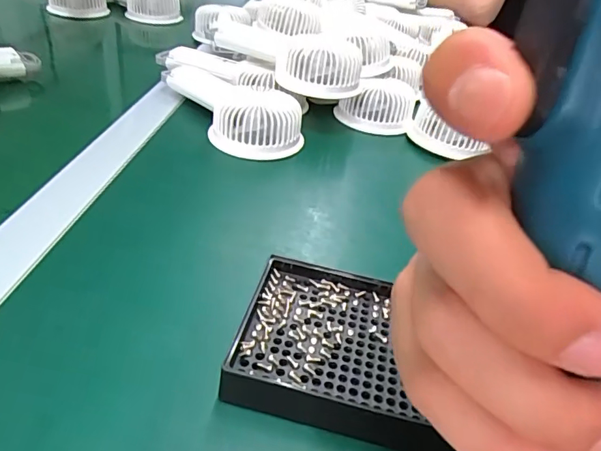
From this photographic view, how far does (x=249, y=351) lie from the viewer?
0.238 m

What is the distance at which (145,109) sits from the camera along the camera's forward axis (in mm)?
489

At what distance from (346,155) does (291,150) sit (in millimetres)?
57

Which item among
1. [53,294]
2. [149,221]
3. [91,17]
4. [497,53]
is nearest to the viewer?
[497,53]

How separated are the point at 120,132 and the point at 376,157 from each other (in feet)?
0.805

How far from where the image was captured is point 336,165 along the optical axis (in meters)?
0.436

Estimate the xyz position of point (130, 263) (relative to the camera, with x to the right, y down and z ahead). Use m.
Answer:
(-0.117, 0.026, 0.325)

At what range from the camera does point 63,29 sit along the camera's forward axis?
0.729 metres

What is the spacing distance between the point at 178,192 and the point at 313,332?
17.3 centimetres

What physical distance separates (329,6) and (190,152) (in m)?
0.399

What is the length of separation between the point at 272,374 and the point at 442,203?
156 millimetres

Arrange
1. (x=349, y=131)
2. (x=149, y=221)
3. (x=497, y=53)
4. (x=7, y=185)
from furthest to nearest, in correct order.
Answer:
(x=7, y=185) → (x=349, y=131) → (x=149, y=221) → (x=497, y=53)

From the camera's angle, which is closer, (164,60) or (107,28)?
(164,60)

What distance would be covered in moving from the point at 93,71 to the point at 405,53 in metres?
0.518

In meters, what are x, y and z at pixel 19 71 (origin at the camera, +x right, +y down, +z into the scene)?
(-0.288, -0.158, 0.487)

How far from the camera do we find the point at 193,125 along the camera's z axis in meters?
0.464

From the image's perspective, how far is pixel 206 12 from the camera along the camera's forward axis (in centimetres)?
66.1

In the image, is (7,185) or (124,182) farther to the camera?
(7,185)

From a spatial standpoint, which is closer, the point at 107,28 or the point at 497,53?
the point at 497,53

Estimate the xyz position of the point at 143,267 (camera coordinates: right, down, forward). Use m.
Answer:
(-0.108, 0.029, 0.327)

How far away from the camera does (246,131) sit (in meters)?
0.420

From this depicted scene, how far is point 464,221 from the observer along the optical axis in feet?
0.319

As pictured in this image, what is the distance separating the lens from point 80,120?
0.872 metres
